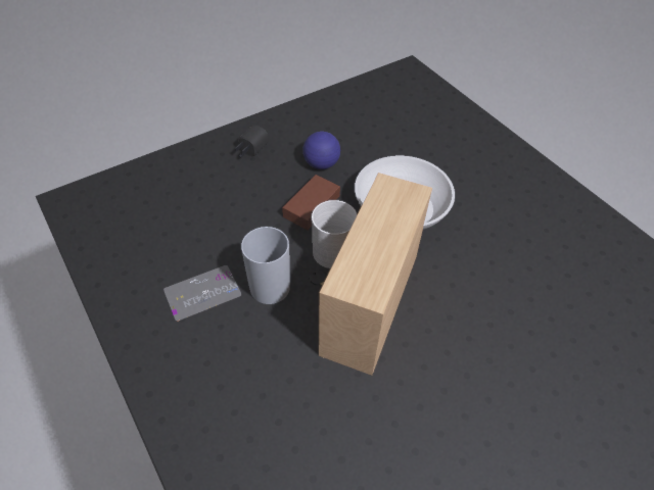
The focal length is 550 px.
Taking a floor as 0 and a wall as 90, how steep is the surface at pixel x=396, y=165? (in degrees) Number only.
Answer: 64
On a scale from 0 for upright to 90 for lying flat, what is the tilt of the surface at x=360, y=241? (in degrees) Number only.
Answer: 90
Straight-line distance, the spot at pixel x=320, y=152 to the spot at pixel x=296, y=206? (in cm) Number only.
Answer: 9.5
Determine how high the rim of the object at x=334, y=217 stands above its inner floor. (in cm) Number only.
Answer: 6.3
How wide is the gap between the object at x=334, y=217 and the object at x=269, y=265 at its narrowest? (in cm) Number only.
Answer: 4.4
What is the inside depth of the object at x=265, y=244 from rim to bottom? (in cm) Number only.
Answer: 8.1
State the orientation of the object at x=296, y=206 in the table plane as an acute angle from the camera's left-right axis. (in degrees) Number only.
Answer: 56
